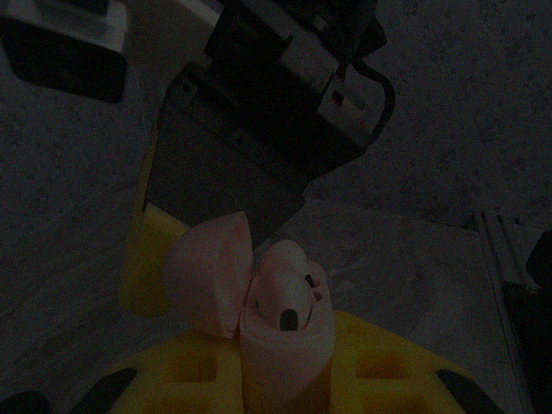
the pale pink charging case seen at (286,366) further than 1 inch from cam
yes

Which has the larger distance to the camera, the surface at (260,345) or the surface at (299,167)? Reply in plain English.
Of the surface at (260,345) and the surface at (299,167), the more remote from the camera is the surface at (299,167).

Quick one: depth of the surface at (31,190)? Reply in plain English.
In this image, the depth of the surface at (31,190) is roughly 22.6 inches.

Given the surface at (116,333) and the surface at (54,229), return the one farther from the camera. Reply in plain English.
Between the surface at (54,229) and the surface at (116,333), the one that lies farther from the camera is the surface at (54,229).

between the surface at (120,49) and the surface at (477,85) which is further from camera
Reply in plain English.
Given the surface at (120,49) and the surface at (477,85), the farther one from the lens is the surface at (477,85).

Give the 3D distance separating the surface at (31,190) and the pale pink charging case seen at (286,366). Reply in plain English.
From the surface at (31,190) to the pale pink charging case seen at (286,366) it is 26.4 inches.

